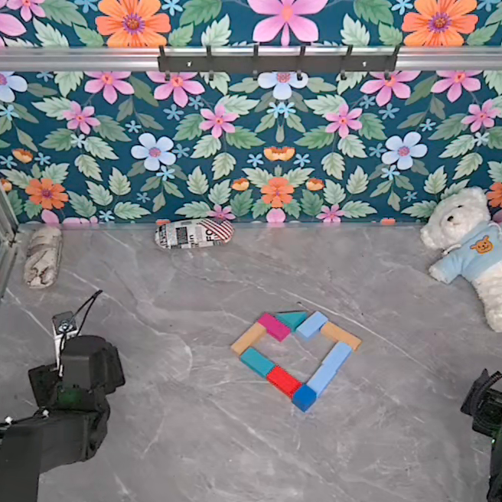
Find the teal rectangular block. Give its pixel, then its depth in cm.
(253, 357), 101.7 cm
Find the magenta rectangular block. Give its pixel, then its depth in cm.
(275, 327), 105.0 cm
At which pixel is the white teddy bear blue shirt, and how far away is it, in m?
(481, 246), 1.071 m
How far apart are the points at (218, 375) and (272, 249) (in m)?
0.321
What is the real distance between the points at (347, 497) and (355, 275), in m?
0.448
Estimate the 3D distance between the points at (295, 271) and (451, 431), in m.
0.423
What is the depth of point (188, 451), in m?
0.916
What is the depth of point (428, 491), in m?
0.869
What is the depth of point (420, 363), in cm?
101.4
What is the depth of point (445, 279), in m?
1.116
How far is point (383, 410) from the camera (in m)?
0.957
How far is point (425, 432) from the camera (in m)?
0.931
